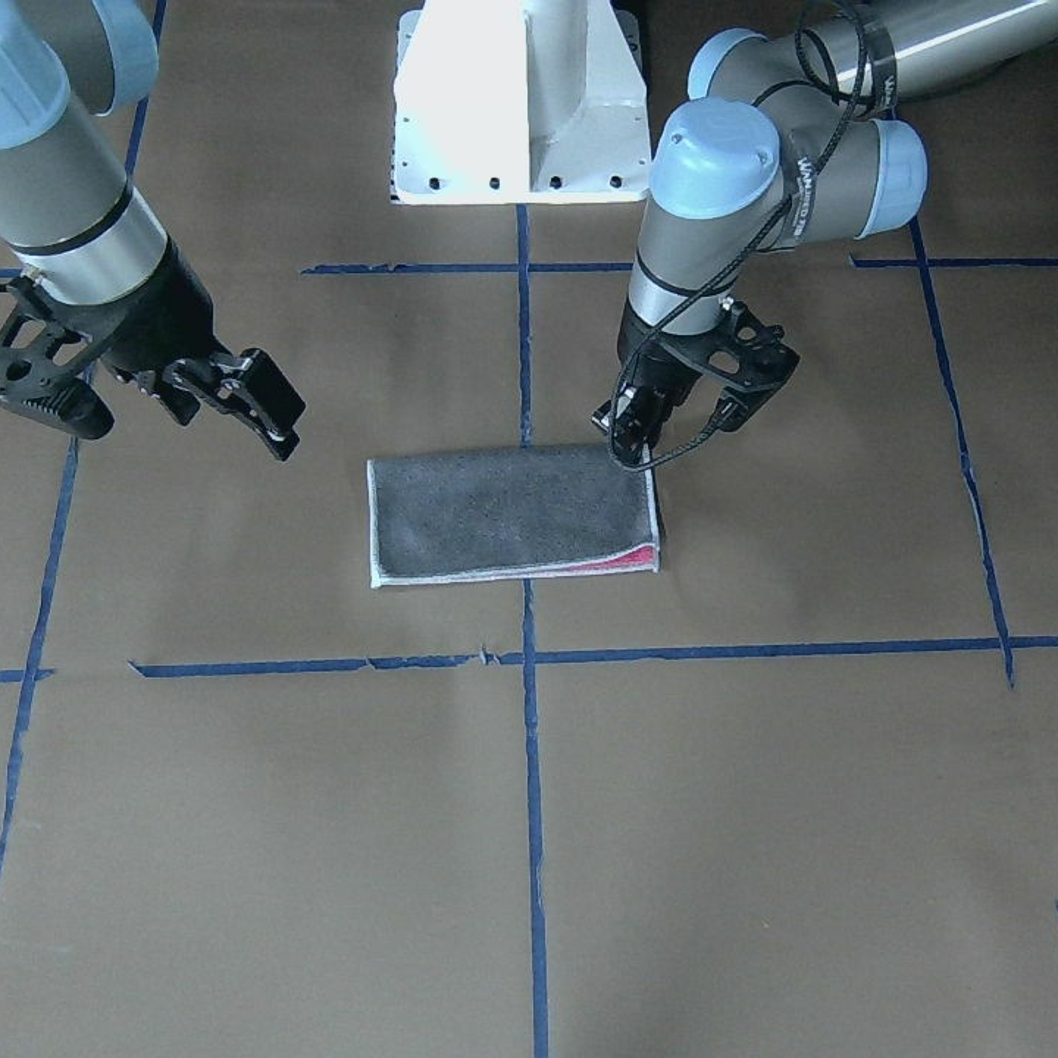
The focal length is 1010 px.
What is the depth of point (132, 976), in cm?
72.6
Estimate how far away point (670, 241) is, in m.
0.676
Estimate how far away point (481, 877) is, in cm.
76.4
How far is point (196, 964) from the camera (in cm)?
72.9
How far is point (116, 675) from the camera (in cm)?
81.3
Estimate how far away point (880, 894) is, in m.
0.771
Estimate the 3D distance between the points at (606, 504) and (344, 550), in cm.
22.8
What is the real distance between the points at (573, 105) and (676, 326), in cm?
43.0
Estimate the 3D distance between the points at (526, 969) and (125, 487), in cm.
52.7
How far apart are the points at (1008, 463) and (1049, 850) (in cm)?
34.1
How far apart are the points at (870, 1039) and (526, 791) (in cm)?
30.5
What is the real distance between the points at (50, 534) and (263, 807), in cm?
30.5
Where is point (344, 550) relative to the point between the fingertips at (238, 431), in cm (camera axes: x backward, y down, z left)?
-13.0, 8.8, -4.4
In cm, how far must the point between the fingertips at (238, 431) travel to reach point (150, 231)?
19.7
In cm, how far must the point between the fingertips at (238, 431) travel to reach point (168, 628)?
20.2
